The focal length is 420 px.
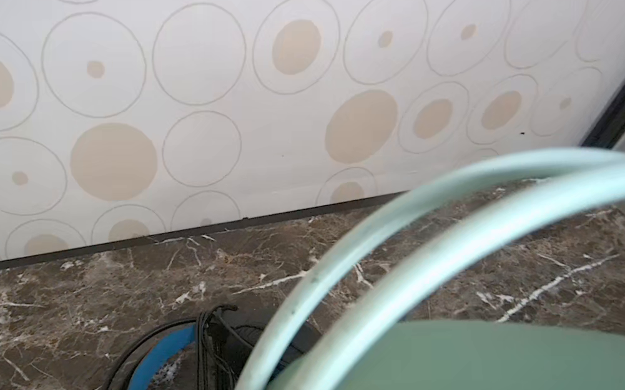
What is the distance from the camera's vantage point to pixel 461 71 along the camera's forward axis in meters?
0.628

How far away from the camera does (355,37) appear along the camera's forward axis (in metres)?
0.531

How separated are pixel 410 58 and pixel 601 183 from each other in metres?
0.536

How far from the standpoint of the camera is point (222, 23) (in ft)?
1.489

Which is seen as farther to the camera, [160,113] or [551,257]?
[551,257]

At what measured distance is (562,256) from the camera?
0.634 metres

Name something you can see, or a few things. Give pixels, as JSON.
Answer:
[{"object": "thin black cable", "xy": [204, 373]}]

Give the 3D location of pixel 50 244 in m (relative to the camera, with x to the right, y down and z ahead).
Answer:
(-0.354, 0.060, 0.507)

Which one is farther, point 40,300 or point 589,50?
point 589,50

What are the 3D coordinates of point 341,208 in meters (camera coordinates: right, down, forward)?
(0.036, 0.021, 0.643)

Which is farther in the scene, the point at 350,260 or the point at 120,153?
the point at 120,153

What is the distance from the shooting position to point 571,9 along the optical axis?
24.96 inches

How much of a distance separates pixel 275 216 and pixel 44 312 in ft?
1.095

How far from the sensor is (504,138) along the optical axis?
74.4cm

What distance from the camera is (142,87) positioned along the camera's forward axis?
1.488 feet

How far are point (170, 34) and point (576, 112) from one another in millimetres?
637

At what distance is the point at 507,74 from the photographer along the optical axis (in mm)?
664

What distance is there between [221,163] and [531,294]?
0.418 meters
